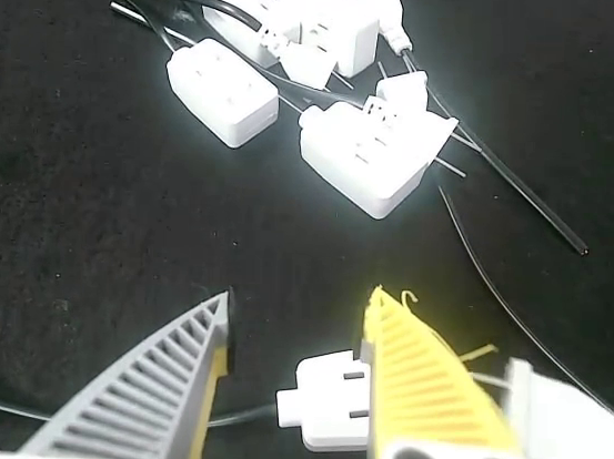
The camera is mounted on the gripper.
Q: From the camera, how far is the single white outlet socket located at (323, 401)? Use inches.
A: ~6.1 in
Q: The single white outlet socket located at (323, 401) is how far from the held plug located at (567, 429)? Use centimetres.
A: ~7.0 cm
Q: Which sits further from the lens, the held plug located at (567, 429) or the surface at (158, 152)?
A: the surface at (158, 152)
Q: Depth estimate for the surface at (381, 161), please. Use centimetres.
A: ~20.2 cm
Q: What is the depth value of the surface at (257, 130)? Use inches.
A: ~8.8 in
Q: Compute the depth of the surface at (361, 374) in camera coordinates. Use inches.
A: ~6.3 in
